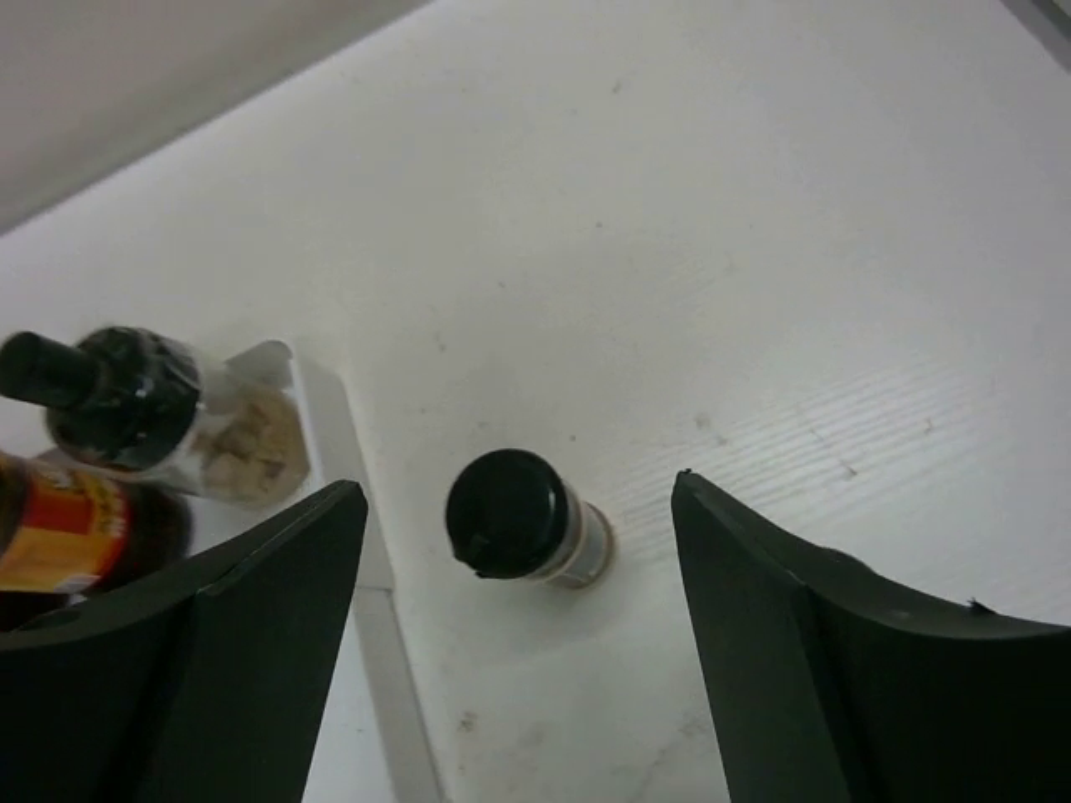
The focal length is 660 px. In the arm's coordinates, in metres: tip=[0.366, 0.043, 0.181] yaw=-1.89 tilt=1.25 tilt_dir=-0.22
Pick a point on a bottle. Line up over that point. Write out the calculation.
Bottle: pixel (143, 409)
Going straight down, the gripper lands at: (634, 573)
Error right in the picture ≈ -0.168 m
Error up in the picture ≈ 0.057 m
Picture right, in the arm's axes = (cos(yaw), sin(yaw)) = (cos(-1.89), sin(-1.89)) = (-0.314, -0.949)
Picture up, in the arm's axes = (-sin(yaw), cos(yaw)) = (0.949, -0.314)
Move = error right × picture right + error up × picture up = -0.168 × (-0.314, -0.949) + 0.057 × (0.949, -0.314) = (0.107, 0.142) m
New position = tip + move = (0.366, 0.043) + (0.107, 0.142) = (0.473, 0.185) m
Distance to move = √(0.107² + 0.142²) = 0.178 m
Already lined up (within 0.02 m)? 0.178 ≥ 0.02, so no
